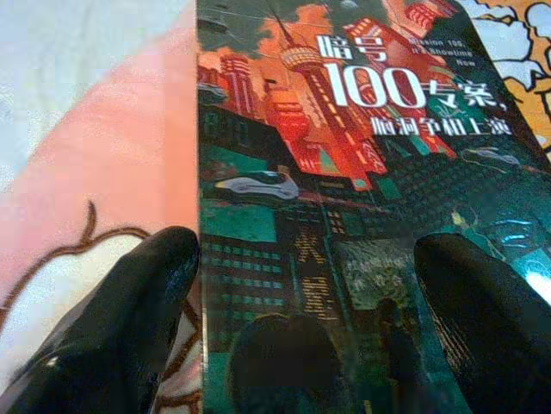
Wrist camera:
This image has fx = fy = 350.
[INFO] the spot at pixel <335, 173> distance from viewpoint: 127mm
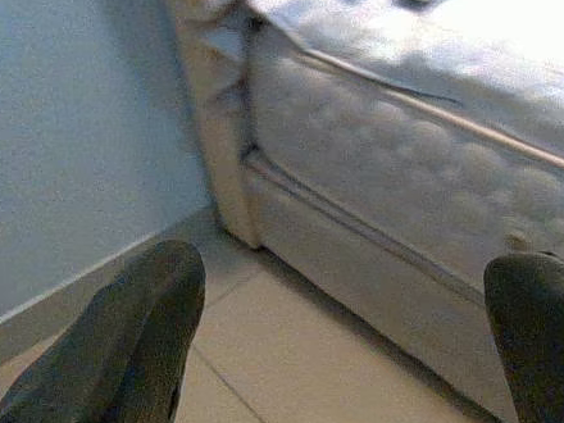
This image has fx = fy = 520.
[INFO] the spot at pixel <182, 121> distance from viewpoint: 1046mm
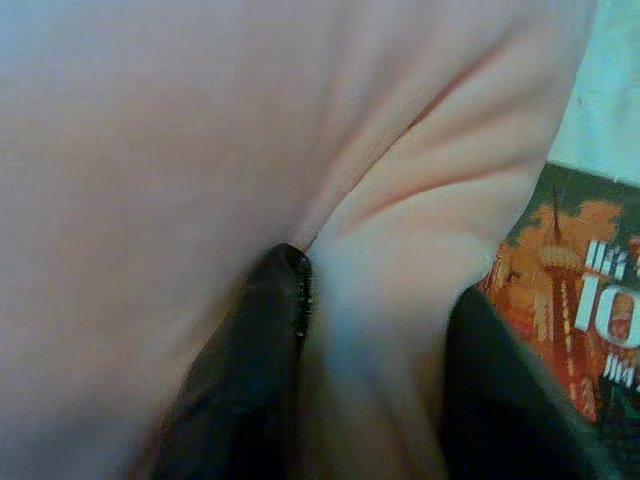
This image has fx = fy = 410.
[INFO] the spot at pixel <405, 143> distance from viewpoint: 94mm
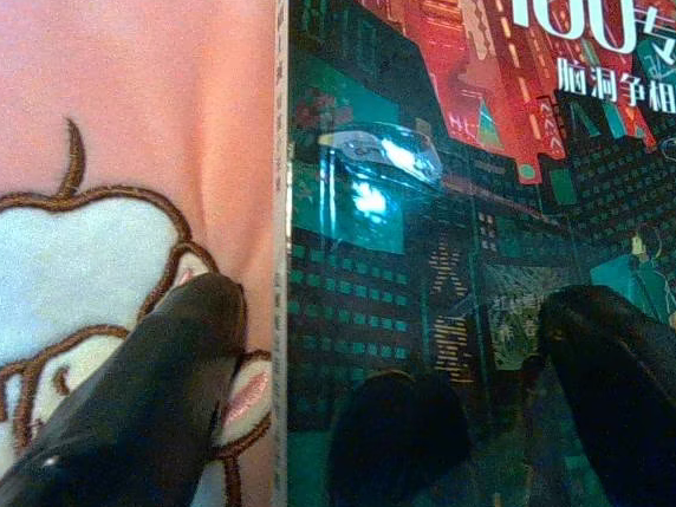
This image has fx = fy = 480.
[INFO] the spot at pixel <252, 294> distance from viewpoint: 101mm
